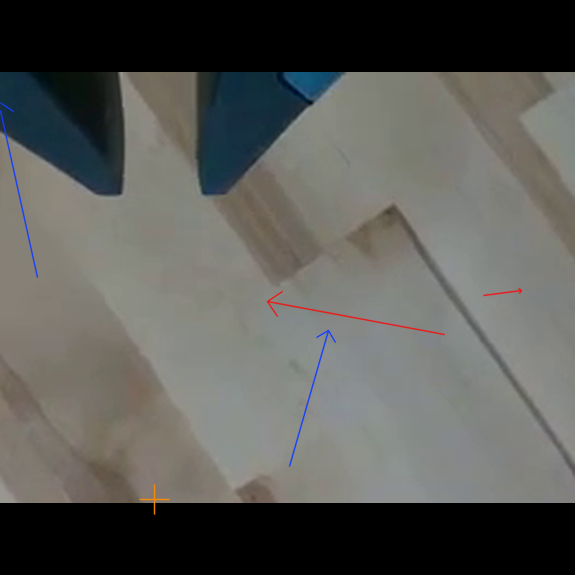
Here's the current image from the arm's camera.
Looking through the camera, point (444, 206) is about 21 cm away.
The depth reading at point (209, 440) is 21 cm.
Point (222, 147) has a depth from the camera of 9 cm.
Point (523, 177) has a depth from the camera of 21 cm.
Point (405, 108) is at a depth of 21 cm.
